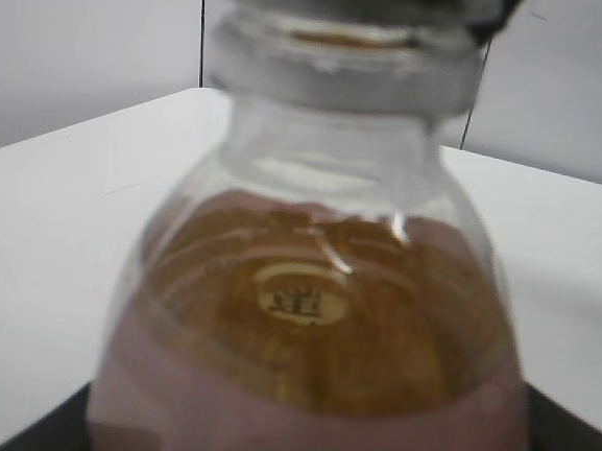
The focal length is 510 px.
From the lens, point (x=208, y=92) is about 0.731 m away.
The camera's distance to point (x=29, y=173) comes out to 0.447 m.
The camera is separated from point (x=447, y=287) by 0.367 m.
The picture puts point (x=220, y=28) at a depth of 0.685 m.
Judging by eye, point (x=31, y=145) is 0.499 m from the camera.
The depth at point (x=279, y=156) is 0.515 m.
